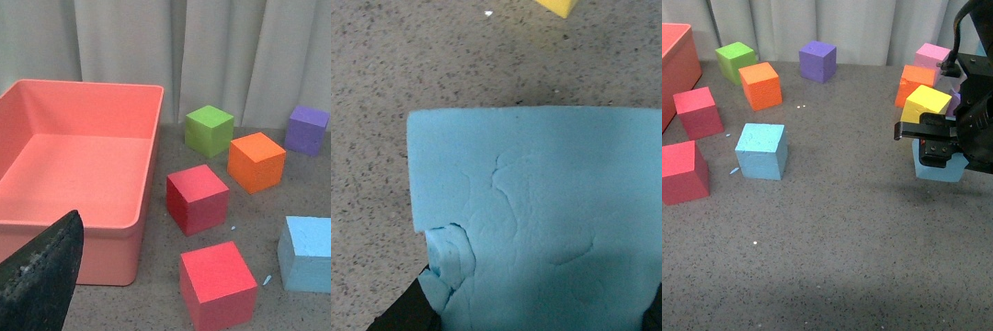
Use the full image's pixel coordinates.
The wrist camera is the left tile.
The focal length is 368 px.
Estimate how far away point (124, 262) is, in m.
0.383
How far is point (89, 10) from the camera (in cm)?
62.6
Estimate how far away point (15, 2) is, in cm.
60.6
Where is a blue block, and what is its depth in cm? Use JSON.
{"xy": [312, 252], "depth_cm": 38.6}
